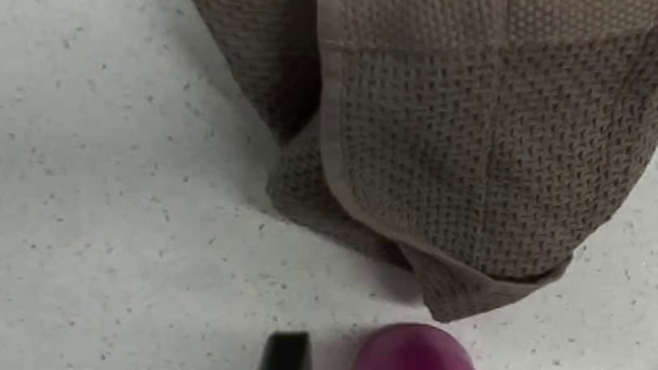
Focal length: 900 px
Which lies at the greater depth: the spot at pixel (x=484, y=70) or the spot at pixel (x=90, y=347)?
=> The spot at pixel (x=90, y=347) is the more distant one.
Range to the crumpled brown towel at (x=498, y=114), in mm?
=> Around 312 millimetres.
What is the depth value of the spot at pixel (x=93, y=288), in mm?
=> 403 millimetres from the camera.
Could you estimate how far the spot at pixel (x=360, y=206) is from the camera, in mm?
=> Roughly 323 millimetres.
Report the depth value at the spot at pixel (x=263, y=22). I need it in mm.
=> Looks like 323 millimetres.
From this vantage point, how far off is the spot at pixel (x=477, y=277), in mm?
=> Looks like 339 millimetres.
